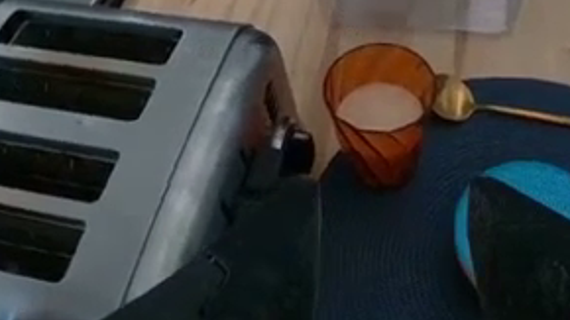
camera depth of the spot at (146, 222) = 38 centimeters
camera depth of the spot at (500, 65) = 63 centimeters
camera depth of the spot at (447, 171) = 57 centimeters
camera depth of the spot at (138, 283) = 36 centimeters
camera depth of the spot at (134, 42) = 47 centimeters
